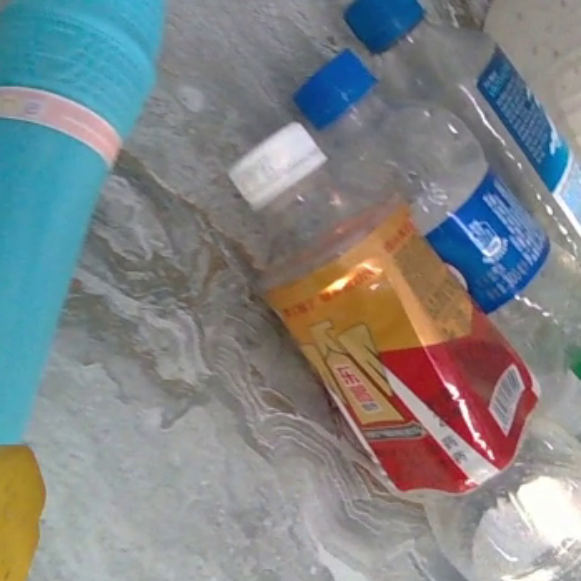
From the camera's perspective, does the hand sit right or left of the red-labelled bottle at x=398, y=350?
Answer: Left
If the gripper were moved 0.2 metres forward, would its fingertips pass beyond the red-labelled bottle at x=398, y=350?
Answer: Yes
